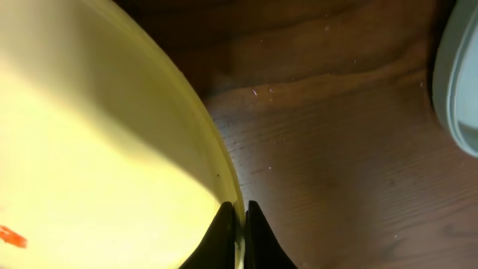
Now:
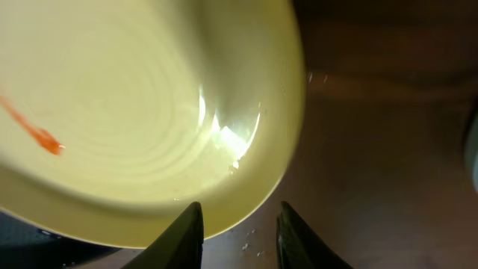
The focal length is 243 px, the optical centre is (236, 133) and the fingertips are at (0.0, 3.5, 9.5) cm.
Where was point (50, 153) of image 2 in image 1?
[17, 247]
